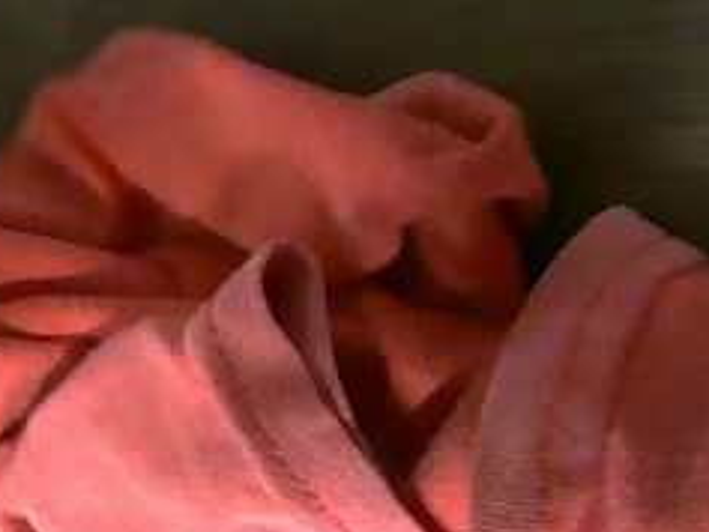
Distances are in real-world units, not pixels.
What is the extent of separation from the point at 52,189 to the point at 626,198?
99 mm

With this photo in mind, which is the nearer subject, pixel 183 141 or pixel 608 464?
pixel 608 464

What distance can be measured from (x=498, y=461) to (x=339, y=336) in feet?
0.10

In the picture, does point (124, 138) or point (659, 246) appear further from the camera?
point (124, 138)

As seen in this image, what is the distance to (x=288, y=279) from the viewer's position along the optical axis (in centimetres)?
14.1

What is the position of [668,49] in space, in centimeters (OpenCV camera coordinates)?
(4.2, -3.0, 15.0)

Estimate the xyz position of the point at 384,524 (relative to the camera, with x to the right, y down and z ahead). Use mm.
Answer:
(4, 35, 135)

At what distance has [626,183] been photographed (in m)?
0.15

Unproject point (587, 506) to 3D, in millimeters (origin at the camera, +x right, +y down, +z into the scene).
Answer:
(29, 31, 133)

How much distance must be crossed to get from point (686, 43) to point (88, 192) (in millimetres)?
99

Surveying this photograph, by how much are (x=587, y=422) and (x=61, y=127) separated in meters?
0.11

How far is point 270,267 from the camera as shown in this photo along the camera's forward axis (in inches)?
5.50

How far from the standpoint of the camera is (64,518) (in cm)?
15.8

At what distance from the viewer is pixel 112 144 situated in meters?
0.17

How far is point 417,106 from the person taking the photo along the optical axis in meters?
0.16

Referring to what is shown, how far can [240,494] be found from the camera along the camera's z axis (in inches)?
5.49

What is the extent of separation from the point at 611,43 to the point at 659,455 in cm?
6.0

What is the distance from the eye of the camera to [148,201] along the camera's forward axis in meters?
0.17

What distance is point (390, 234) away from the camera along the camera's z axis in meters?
0.15
